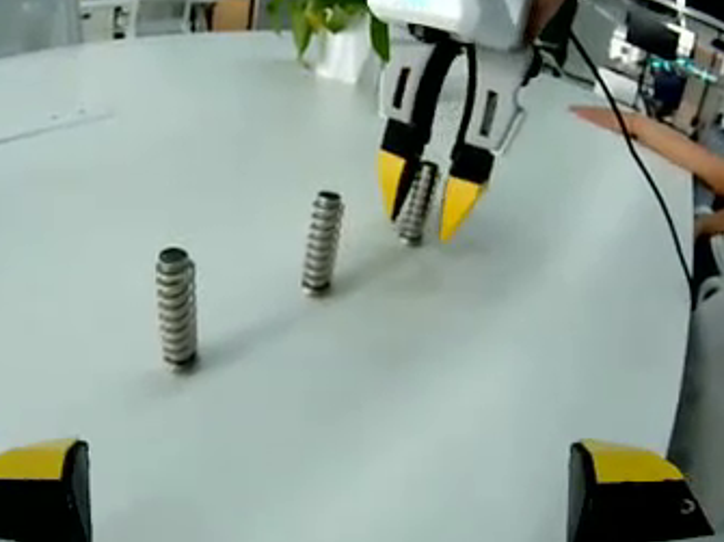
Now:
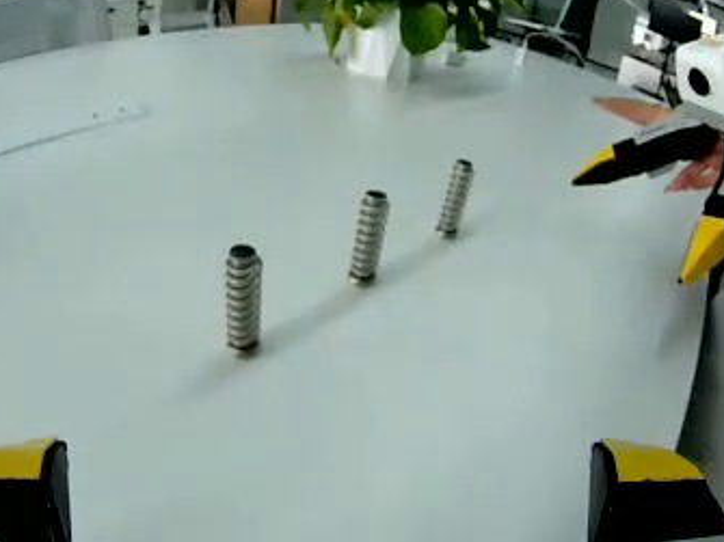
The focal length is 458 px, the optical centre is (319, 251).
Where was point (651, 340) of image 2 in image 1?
[629, 350]
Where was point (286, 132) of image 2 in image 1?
[249, 136]
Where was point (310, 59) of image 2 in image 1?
[279, 64]
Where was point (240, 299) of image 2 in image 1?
[174, 308]
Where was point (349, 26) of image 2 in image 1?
[319, 30]
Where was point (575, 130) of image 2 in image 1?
[548, 137]
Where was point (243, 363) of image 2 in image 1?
[182, 378]
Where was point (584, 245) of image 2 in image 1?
[557, 252]
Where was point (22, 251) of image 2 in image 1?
out of view
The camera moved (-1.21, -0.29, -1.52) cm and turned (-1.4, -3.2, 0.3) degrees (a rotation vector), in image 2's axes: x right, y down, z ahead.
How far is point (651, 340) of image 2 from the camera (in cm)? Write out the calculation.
Match in image 1: (629, 350)
Lens distortion: too large to triangulate
Depth ≈ 24.3 cm
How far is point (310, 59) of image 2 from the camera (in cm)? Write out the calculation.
Match in image 1: (279, 64)
Lens distortion: too large to triangulate
Depth ≈ 81.2 cm
